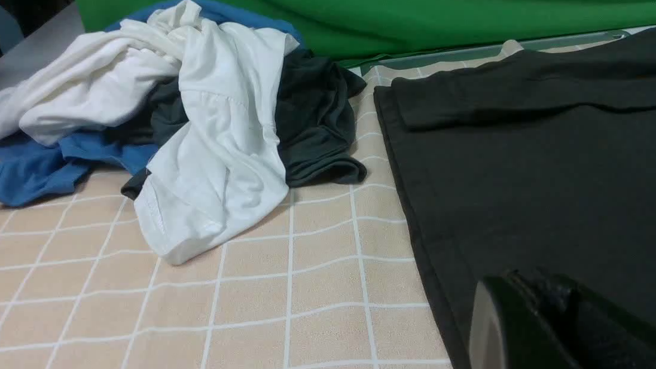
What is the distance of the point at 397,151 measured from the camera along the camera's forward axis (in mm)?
449

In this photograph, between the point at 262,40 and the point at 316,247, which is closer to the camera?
the point at 316,247

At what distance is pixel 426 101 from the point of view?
0.492 meters

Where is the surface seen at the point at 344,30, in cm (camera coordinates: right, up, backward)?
(1.8, 17.4, -61.0)

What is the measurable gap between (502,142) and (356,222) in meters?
0.145

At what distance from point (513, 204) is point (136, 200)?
28.0cm

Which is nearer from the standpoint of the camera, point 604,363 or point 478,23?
point 604,363

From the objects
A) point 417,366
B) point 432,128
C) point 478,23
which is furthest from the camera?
point 478,23

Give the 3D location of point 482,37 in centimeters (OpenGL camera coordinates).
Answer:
(17.2, 16.5, -61.0)

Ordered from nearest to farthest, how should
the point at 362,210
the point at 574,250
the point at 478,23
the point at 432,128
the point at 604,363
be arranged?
the point at 604,363 < the point at 574,250 < the point at 362,210 < the point at 432,128 < the point at 478,23

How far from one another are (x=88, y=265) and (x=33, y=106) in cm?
20.1

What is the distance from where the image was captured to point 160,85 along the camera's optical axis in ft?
1.628

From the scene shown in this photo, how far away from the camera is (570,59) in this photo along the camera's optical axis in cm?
51.1

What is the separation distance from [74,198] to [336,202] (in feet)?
0.752

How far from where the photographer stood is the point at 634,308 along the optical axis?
29.6 cm

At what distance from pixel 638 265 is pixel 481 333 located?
256mm

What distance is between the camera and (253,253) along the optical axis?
0.374 m

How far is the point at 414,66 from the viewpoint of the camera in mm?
596

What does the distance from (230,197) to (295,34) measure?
20.1cm

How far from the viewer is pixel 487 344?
10.6 centimetres

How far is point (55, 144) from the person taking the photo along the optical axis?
50.4 cm

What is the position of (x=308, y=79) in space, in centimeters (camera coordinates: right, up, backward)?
(-1.8, 9.9, -50.9)

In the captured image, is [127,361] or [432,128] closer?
[127,361]
